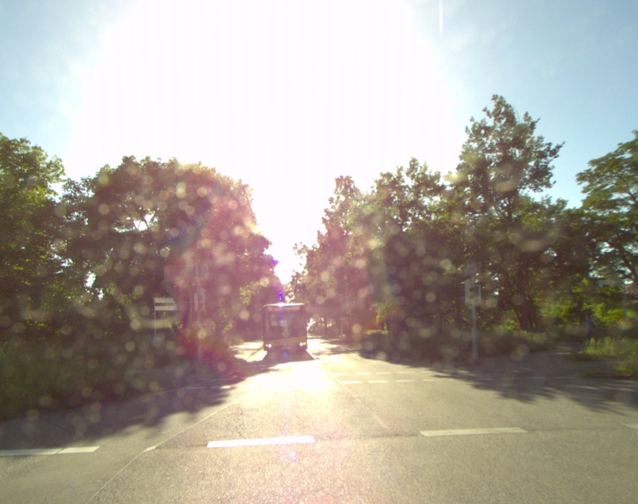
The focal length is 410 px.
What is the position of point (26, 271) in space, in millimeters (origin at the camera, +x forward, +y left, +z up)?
(18914, 14118, -872)

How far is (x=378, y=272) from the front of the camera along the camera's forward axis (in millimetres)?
25452

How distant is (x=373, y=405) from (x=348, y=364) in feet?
27.3

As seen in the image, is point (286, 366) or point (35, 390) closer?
point (35, 390)

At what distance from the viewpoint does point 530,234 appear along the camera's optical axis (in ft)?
78.4

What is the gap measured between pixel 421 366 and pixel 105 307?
47.9 feet

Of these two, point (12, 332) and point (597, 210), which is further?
point (597, 210)

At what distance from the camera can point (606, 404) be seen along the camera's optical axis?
7823 mm

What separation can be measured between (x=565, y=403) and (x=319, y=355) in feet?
49.8

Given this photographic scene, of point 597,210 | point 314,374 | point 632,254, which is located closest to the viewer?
point 314,374

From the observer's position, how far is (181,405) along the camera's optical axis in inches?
329

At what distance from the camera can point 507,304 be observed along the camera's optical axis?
44830mm

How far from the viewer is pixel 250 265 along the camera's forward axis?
92.1 ft

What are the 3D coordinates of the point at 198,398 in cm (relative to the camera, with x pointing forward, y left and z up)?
(940, 297, -354)

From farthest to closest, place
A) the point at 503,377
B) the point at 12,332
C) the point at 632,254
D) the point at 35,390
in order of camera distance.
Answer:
the point at 632,254
the point at 12,332
the point at 503,377
the point at 35,390

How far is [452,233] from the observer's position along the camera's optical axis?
1167 inches

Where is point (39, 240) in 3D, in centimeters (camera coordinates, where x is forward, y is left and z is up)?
(1940, 1359, 56)

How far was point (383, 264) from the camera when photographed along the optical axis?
24.4 meters

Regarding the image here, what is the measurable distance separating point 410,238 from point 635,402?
1674cm

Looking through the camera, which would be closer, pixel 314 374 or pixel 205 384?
pixel 205 384

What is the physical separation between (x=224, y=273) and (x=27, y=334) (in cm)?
1042

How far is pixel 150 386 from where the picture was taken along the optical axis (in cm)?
934

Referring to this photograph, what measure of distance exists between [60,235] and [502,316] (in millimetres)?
38491
